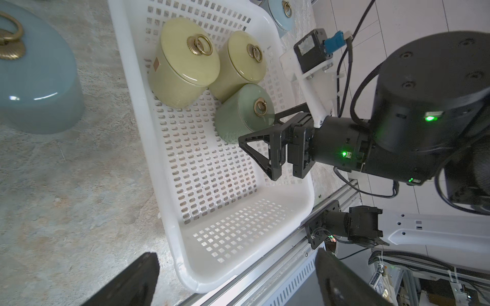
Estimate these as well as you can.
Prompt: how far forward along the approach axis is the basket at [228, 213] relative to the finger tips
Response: 16.2 centimeters

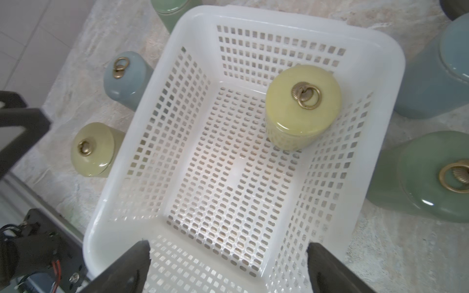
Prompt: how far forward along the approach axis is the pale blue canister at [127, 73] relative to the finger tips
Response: 21.9 centimeters

